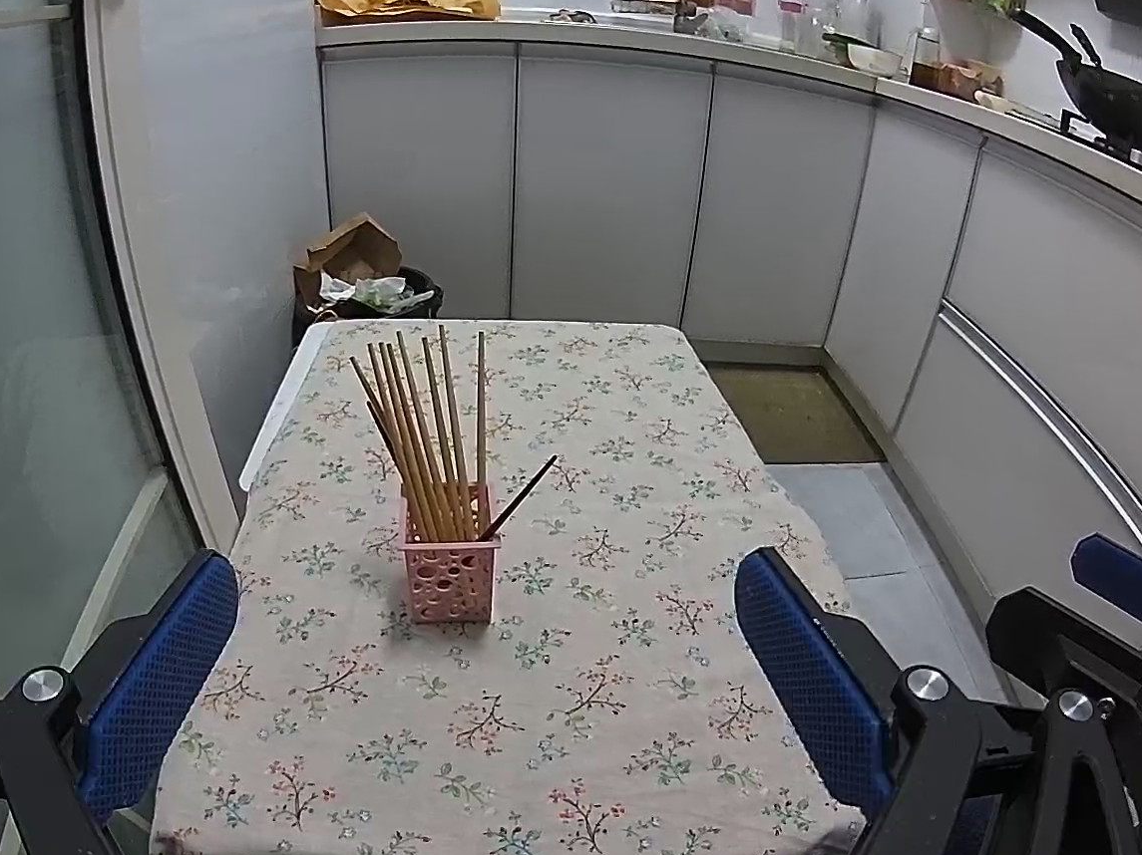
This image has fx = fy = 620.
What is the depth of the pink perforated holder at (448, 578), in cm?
48.2
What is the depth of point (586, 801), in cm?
35.8
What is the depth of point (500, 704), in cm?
43.1
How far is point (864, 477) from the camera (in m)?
1.112
